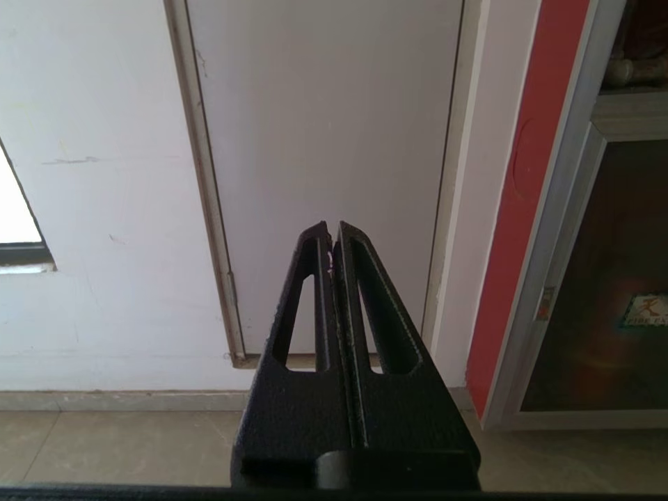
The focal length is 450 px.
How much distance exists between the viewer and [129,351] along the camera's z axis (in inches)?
50.25

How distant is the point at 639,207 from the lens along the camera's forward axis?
83.2cm

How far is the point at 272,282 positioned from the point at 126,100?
560 mm

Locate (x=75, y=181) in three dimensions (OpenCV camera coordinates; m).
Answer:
(-0.591, -0.159, 0.970)

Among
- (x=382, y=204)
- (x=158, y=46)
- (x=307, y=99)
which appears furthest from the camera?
(x=382, y=204)

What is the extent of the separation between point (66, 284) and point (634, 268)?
130.7cm

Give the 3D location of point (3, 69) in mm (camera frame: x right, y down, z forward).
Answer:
(-660, -363, 833)

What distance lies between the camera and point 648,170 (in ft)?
2.607

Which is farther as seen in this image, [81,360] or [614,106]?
[81,360]

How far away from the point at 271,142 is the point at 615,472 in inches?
47.85

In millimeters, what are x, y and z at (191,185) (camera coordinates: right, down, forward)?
(-325, -148, 989)

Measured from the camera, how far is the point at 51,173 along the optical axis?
37.68 inches

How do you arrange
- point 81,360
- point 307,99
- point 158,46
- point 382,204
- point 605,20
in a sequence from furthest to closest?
1. point 81,360
2. point 382,204
3. point 307,99
4. point 158,46
5. point 605,20

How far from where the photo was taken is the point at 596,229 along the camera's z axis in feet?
2.809

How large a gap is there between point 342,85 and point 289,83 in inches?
4.26

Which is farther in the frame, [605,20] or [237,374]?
[237,374]

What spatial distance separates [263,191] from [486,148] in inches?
19.20

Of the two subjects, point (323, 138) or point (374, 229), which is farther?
point (374, 229)

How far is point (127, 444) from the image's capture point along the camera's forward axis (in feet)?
4.285

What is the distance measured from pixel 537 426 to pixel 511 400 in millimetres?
123

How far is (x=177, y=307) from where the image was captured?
118.5 centimetres

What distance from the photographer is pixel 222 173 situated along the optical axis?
1.008 m

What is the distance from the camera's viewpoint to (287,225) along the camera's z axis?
42.90 inches
